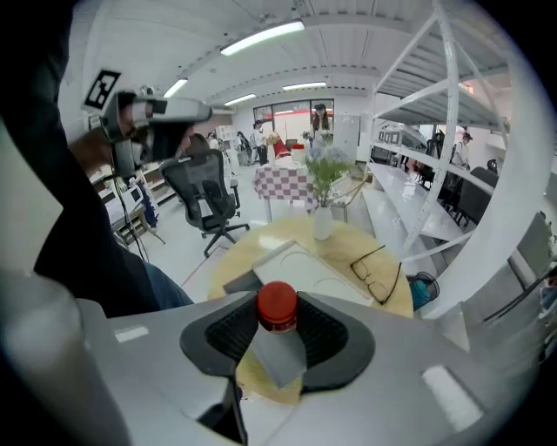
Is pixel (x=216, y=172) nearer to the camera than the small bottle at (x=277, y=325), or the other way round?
The nearer one is the small bottle at (x=277, y=325).
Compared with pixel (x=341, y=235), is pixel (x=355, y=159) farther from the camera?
Yes.
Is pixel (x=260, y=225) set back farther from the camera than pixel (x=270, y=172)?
Yes.
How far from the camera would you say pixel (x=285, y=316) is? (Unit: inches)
Approximately 3.3 inches.
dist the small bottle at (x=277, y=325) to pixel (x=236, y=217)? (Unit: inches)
~82.4 inches
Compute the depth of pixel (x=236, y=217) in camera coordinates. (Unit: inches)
Looks like 80.9 inches.
